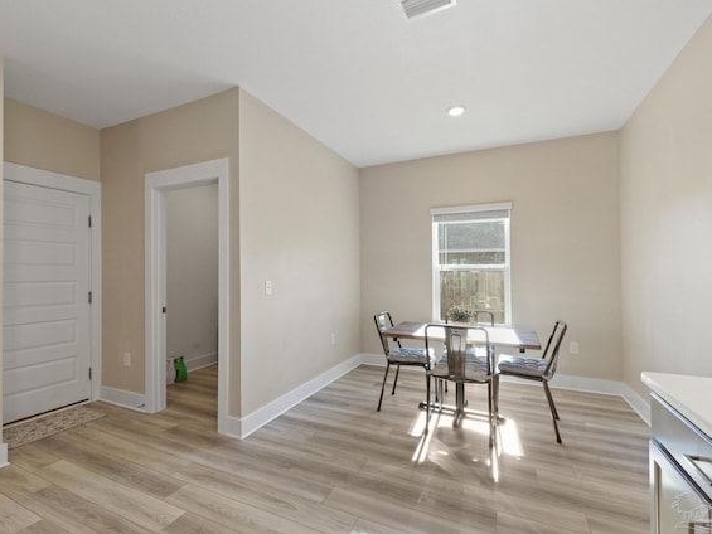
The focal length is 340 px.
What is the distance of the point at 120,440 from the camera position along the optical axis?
8.15 ft

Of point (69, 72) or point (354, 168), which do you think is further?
point (354, 168)

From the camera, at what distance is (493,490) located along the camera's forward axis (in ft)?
6.67

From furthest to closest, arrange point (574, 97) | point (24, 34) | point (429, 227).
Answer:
point (429, 227)
point (574, 97)
point (24, 34)

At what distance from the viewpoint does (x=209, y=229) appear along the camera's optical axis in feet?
15.8

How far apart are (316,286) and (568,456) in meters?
2.55

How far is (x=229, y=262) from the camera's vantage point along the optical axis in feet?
8.71

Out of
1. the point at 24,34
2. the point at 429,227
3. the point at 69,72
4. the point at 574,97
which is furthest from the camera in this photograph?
the point at 429,227

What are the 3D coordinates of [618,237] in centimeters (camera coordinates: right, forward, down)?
(270, 368, -31)

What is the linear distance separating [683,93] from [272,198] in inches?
119

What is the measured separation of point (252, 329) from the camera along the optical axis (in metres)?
2.74

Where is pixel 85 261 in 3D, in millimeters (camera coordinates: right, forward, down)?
(-2640, 3190, -56)

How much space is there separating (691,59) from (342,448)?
11.2 feet

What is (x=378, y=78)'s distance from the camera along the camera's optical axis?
2.59 meters

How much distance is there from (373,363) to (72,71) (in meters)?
4.28

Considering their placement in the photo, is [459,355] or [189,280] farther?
[189,280]

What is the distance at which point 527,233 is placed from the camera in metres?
4.01

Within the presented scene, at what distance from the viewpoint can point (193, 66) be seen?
2.34 m

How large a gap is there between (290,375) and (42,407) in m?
2.17

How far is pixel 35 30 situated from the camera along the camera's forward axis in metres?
1.96

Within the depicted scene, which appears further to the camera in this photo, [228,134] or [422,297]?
[422,297]

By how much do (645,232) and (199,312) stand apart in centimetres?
497

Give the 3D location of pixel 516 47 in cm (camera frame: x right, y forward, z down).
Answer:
(103, 226, -142)
